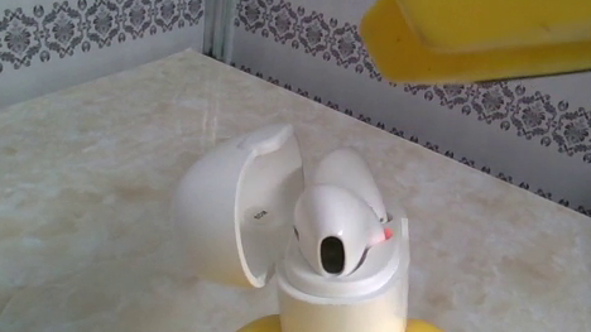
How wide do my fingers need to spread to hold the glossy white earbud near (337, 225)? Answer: To grasp the glossy white earbud near (337, 225), the gripper must open about 0.014 m.
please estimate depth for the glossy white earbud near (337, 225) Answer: The glossy white earbud near (337, 225) lies at roughly 0.072 m from the camera.
